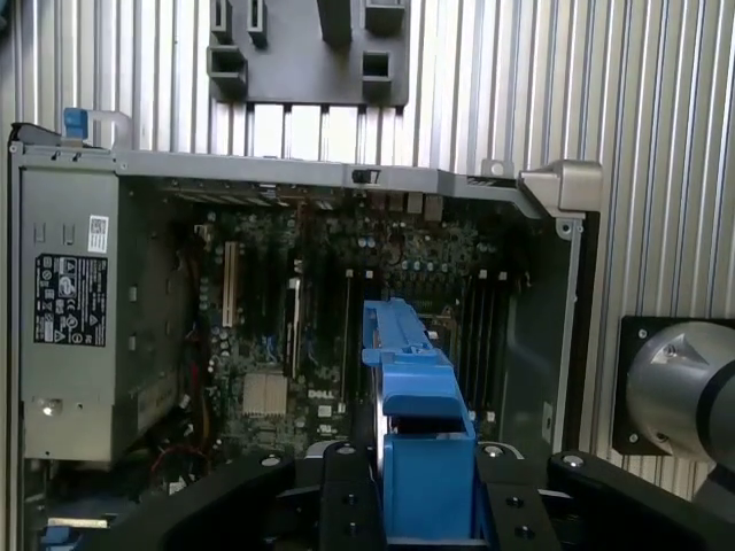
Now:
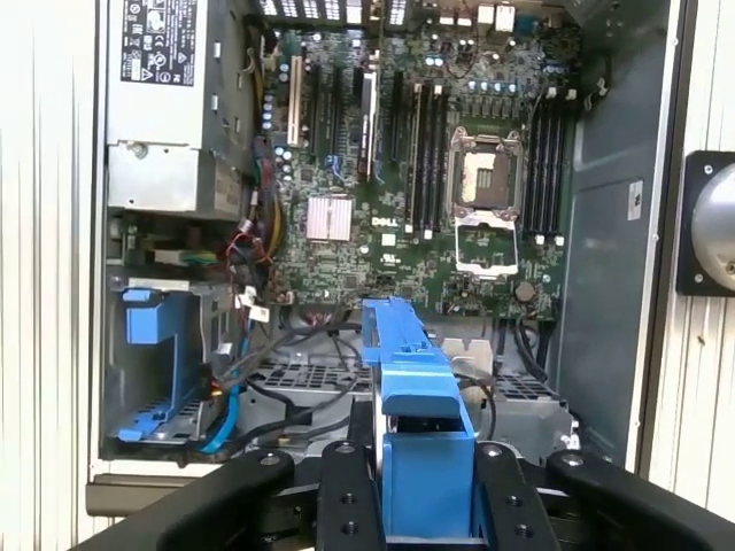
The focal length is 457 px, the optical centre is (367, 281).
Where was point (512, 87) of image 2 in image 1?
[445, 266]
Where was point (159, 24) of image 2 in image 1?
[70, 289]
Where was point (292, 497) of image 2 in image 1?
on the gripper
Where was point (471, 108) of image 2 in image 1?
[405, 284]
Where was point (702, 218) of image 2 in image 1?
[634, 382]
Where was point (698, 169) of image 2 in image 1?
[633, 333]
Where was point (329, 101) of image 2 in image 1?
[264, 279]
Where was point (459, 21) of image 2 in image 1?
[391, 207]
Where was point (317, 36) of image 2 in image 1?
[253, 216]
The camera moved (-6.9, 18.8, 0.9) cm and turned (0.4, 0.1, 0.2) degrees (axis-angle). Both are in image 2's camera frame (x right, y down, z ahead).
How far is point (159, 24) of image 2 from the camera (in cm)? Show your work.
Match in image 1: (70, 289)
Lens distortion: small
Corrected for the turn = (70, 289) rotated by (-0.4, -0.1, -0.2) degrees = (69, 293)
Disparity in y = 293 - 24 = 269 px
Pixels from centre = 293 - 281 = 12 px
Depth = (focal length * move down - pixels from centre * move ahead) / disparity = (457 * 18.8 - 12 * 0.9) / 269 = (8591.6 - 10.8) / 269 = 8580.8 / 269 = 31.9 cm
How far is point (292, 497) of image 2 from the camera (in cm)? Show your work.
Match in image 1: it moves with the camera, so can't triangulate
Depth ~ 10.1 cm
